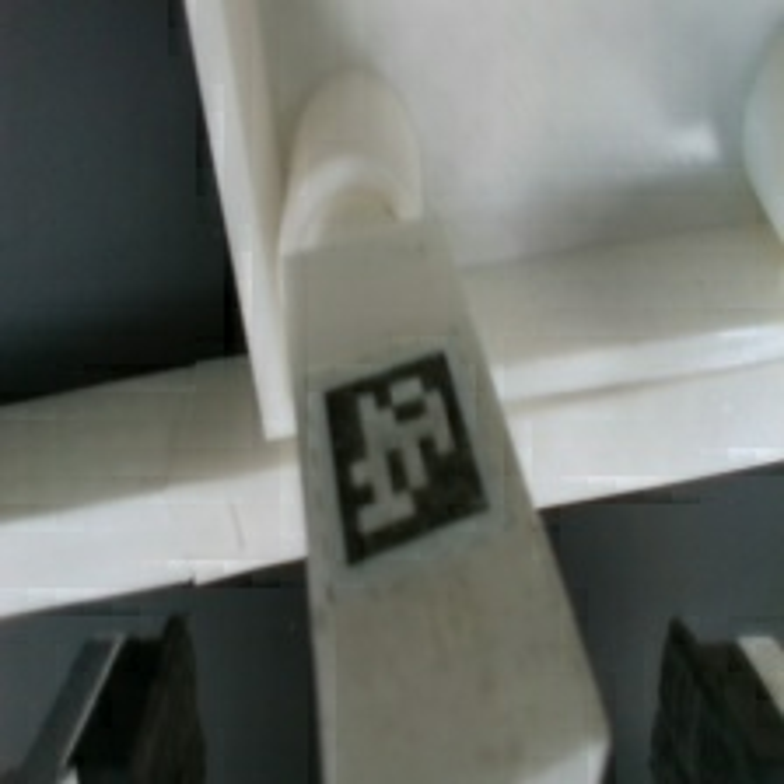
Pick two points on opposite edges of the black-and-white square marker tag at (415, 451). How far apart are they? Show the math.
True size ~ 1.9 cm
Edges: (338, 474), (465, 437)
Apparent size = sqrt((465 - 338)**2 + (474 - 437)**2) = 132 px
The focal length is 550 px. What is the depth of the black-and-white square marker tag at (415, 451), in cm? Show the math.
Depth = focal length * true size / apparent size = 550 * 1.9 / 132 = 7.9 cm
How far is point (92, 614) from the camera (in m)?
0.210
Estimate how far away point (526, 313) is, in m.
0.147
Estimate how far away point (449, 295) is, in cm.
9.7
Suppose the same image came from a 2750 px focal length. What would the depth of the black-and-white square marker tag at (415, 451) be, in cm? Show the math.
Depth = focal length * true size / apparent size = 2750 * 1.9 / 132 = 39.6 cm
